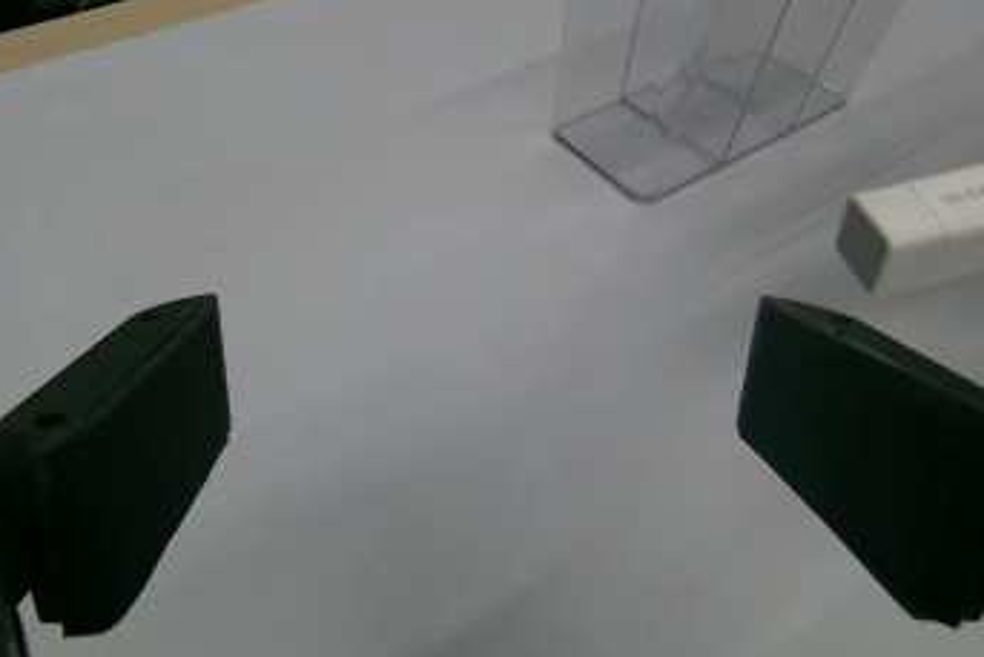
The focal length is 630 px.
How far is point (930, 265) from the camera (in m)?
0.14
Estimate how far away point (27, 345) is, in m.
0.21
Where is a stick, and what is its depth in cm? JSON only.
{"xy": [956, 216], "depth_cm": 13.9}
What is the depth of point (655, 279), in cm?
21.8
